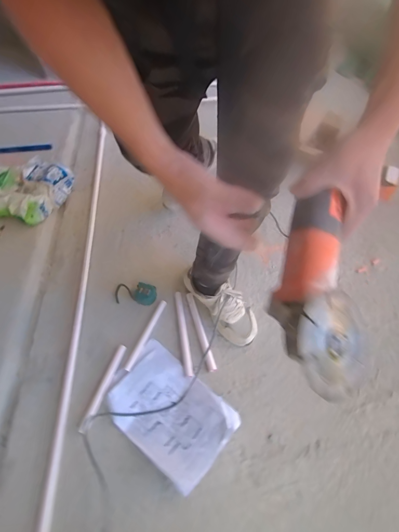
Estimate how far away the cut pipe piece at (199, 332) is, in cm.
86.8
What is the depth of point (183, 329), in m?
0.857
